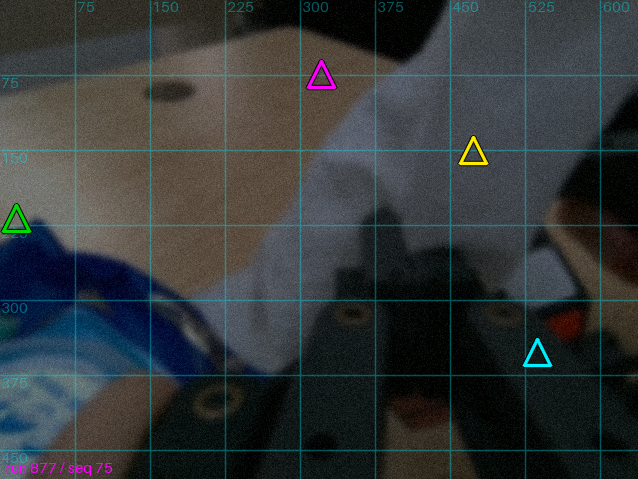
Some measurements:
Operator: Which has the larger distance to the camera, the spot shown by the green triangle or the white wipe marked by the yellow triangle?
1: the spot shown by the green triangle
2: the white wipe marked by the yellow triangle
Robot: 1
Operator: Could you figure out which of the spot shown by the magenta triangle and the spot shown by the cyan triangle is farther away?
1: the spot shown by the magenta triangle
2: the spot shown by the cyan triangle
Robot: 1
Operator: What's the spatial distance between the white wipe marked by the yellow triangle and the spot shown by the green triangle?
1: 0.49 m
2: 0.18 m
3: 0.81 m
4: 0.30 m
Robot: 4
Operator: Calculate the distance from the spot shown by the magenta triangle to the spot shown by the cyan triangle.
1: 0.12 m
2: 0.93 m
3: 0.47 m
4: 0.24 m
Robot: 3
